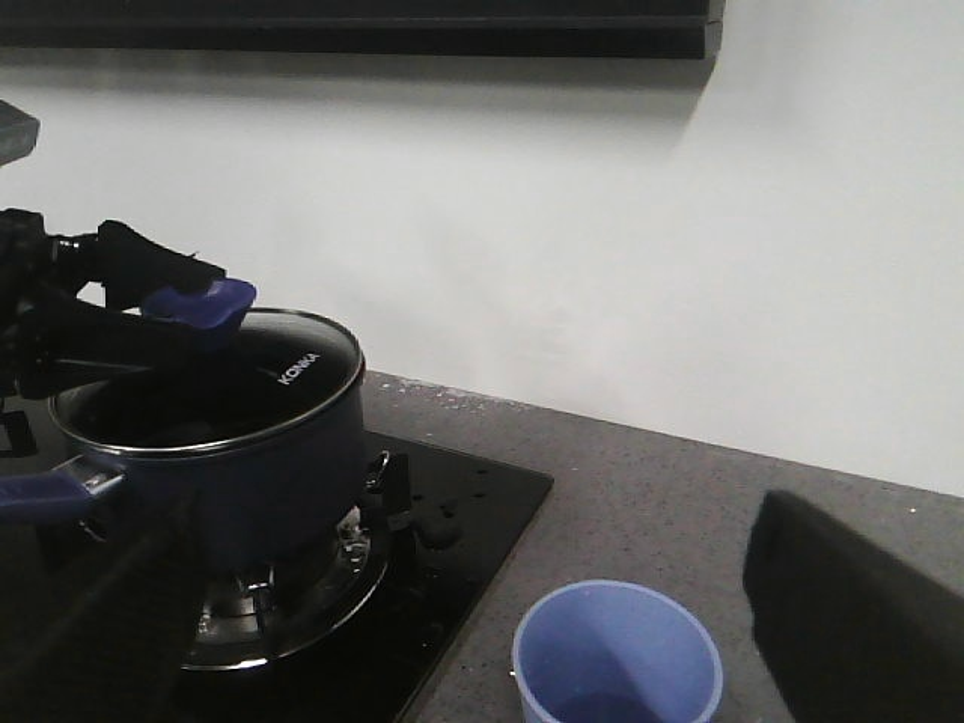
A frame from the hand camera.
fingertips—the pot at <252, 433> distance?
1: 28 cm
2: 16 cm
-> 1: 28 cm
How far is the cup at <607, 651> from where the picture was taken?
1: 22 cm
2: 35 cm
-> 2: 35 cm
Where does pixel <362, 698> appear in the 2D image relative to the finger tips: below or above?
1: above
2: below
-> 2: below
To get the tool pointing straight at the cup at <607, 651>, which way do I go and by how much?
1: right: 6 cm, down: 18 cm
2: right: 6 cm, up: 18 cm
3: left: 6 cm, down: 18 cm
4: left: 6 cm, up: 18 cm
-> 1: right: 6 cm, down: 18 cm
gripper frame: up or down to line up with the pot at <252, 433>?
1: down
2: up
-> 1: down
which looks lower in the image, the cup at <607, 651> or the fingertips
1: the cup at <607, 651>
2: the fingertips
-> 1: the cup at <607, 651>
